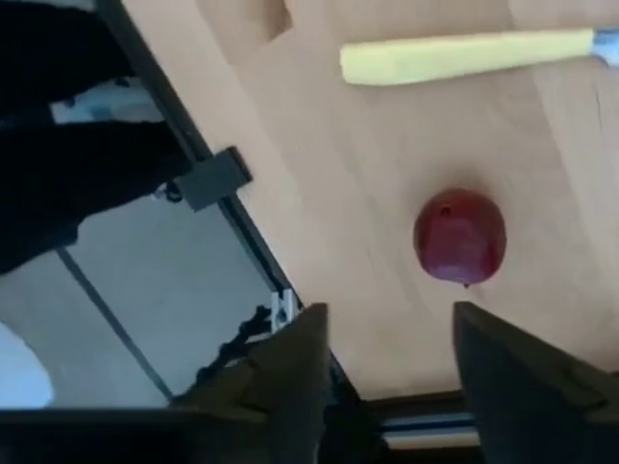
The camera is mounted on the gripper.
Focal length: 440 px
### For someone being photographed and looking back at this camera, is the plum on their right or left?
Left

### To slide the plum away from the centre of the photo, which side of it should you push on, left or right?
Left

